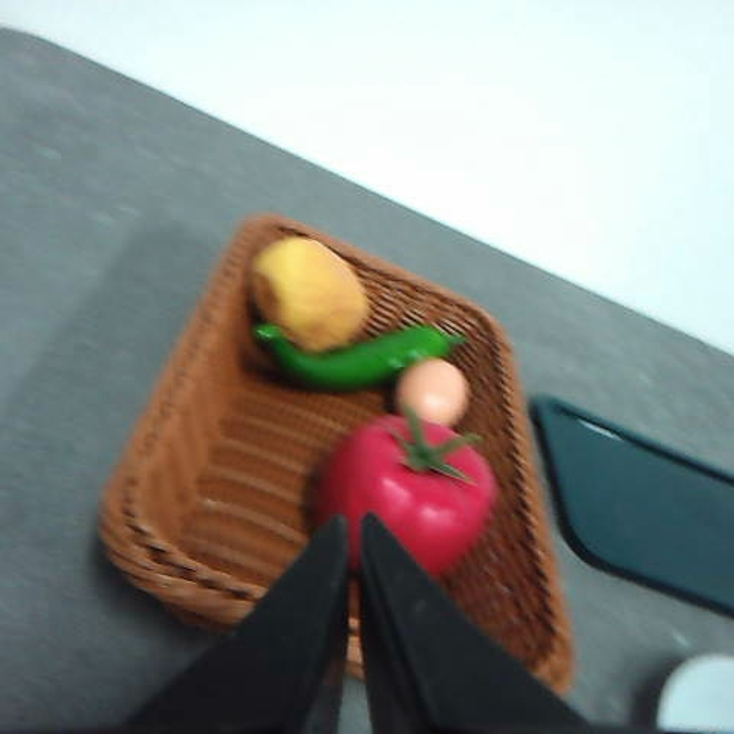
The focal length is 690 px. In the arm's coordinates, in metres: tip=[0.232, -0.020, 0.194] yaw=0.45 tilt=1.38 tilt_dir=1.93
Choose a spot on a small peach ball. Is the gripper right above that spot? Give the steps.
Small peach ball: pixel (433, 392)
Where the gripper would land: below the picture
Offset right in the picture ≈ 0.102 m
Offset up in the picture ≈ 0.254 m
Picture right, in the arm's axes = (cos(yaw), sin(yaw)) = (cos(0.45), sin(0.45)) = (0.900, 0.435)
Picture up, in the arm's axes = (-sin(yaw), cos(yaw)) = (-0.435, 0.900)
Move = offset right × picture right + offset up × picture up = 0.102 × (0.900, 0.435) + 0.254 × (-0.435, 0.900) = (-0.019, 0.273) m
Target = tip + move = (0.232, -0.020) + (-0.019, 0.273) = (0.213, 0.253) m
Distance to move = √((-0.019)² + 0.273²) = 0.274 m
Lined up (within 0.02 m)? 0.274 ≥ 0.02, so no
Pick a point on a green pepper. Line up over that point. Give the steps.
Green pepper: pixel (357, 357)
Where the gripper would land: below the picture
Offset right in the picture ≈ 0.054 m
Offset up in the picture ≈ 0.274 m
Picture right, in the arm's axes = (cos(yaw), sin(yaw)) = (cos(0.45), sin(0.45)) = (0.900, 0.435)
Picture up, in the arm's axes = (-sin(yaw), cos(yaw)) = (-0.435, 0.900)
Move = offset right × picture right + offset up × picture up = 0.054 × (0.900, 0.435) + 0.274 × (-0.435, 0.900) = (-0.071, 0.270) m
Target = tip + move = (0.232, -0.020) + (-0.071, 0.270) = (0.161, 0.250) m
Distance to move = √((-0.071)² + 0.270²) = 0.279 m
Lined up to begin with (within 0.02 m)? 0.279 ≥ 0.02, so no
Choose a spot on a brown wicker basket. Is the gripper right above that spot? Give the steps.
Brown wicker basket: pixel (182, 490)
Where the gripper would land: below the picture
Offset right in the picture ≈ -0.021 m
Offset up in the picture ≈ 0.148 m
Picture right, in the arm's axes = (cos(yaw), sin(yaw)) = (cos(0.45), sin(0.45)) = (0.900, 0.435)
Picture up, in the arm's axes = (-sin(yaw), cos(yaw)) = (-0.435, 0.900)
Move = offset right × picture right + offset up × picture up = -0.021 × (0.900, 0.435) + 0.148 × (-0.435, 0.900) = (-0.083, 0.124) m
Target = tip + move = (0.232, -0.020) + (-0.083, 0.124) = (0.149, 0.104) m
Distance to move = √((-0.083)² + 0.124²) = 0.149 m
Lined up (within 0.02 m)? 0.149 ≥ 0.02, so no
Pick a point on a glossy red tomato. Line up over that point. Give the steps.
Glossy red tomato: pixel (404, 487)
Where the gripper would land: below the picture
Offset right in the picture ≈ 0.064 m
Offset up in the picture ≈ 0.135 m
Picture right, in the arm's axes = (cos(yaw), sin(yaw)) = (cos(0.45), sin(0.45)) = (0.900, 0.435)
Picture up, in the arm's axes = (-sin(yaw), cos(yaw)) = (-0.435, 0.900)
Move = offset right × picture right + offset up × picture up = 0.064 × (0.900, 0.435) + 0.135 × (-0.435, 0.900) = (-0.001, 0.149) m
Target = tip + move = (0.232, -0.020) + (-0.001, 0.149) = (0.231, 0.129) m
Distance to move = √((-0.001)² + 0.149²) = 0.149 m
Lined up to begin with (within 0.02 m)? 0.149 ≥ 0.02, so no
